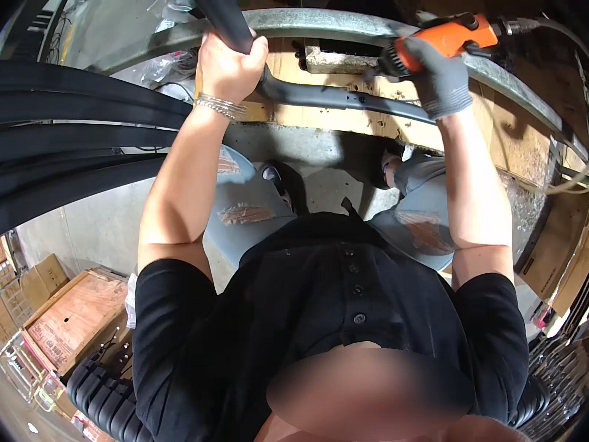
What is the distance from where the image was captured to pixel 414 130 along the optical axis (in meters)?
0.405

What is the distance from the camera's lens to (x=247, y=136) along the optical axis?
2.311ft

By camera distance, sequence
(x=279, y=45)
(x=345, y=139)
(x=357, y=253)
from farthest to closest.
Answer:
(x=345, y=139) → (x=279, y=45) → (x=357, y=253)

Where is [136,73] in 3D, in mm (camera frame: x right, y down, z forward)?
(-618, -587, 590)

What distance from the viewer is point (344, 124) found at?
1.379 feet

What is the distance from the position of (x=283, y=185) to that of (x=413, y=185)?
16.05 inches

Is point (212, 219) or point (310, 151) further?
point (310, 151)

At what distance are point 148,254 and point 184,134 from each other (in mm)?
138

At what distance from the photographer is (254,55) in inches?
7.68

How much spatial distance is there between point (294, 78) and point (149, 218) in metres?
0.372

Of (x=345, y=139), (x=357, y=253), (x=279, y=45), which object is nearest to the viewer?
(x=357, y=253)

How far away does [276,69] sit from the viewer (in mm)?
391

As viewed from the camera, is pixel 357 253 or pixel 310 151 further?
pixel 310 151

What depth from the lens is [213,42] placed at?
0.165m

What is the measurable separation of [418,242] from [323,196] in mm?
437

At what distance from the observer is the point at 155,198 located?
21.6 cm

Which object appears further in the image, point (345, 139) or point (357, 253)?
point (345, 139)

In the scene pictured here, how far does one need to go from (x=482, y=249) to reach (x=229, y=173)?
41.2 cm

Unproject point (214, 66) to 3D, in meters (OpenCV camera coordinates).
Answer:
(-0.081, -0.158, 0.183)

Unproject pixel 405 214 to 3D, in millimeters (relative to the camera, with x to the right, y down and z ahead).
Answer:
(196, -12, 371)

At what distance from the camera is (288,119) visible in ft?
1.395

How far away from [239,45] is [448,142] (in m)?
0.260

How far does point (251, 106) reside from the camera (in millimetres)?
427
